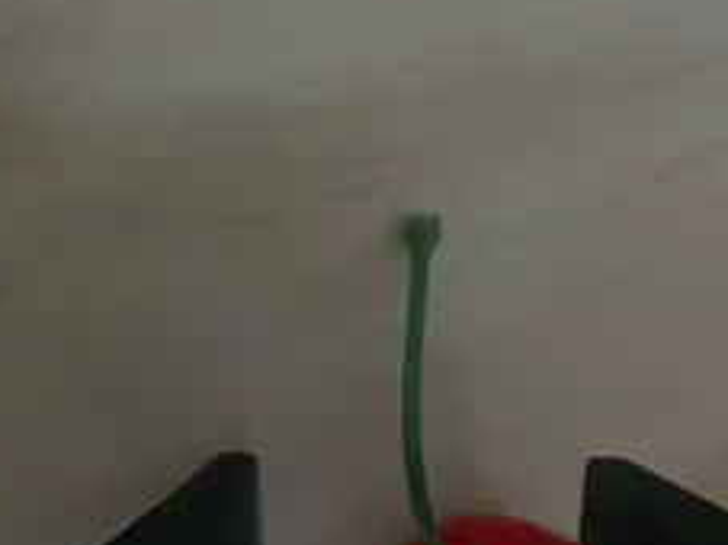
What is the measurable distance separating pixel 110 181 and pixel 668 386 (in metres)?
0.08

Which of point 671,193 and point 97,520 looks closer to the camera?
point 97,520

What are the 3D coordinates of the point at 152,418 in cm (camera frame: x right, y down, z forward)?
(-2.1, 1.5, 10.3)

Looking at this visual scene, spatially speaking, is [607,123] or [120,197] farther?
[607,123]

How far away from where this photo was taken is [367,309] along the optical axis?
111mm

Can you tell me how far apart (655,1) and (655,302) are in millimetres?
36

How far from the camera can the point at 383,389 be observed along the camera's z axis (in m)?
0.12

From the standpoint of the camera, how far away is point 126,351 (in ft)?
0.33

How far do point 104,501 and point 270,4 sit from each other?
52mm

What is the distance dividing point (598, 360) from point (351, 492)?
35 mm

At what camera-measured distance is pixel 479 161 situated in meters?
0.11

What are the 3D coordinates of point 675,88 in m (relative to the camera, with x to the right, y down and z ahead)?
(0.035, -0.021, 0.121)

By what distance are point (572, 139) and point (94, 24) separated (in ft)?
0.18

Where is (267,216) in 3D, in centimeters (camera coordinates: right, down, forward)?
(-1.0, -0.5, 10.3)

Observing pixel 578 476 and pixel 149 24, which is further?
pixel 578 476

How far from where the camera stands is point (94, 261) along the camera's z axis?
9.7cm

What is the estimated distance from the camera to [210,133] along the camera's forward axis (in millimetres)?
98

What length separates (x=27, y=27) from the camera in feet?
0.29

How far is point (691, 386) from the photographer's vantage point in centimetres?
13.5

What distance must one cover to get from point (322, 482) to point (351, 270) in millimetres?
24

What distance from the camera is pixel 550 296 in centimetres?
12.1
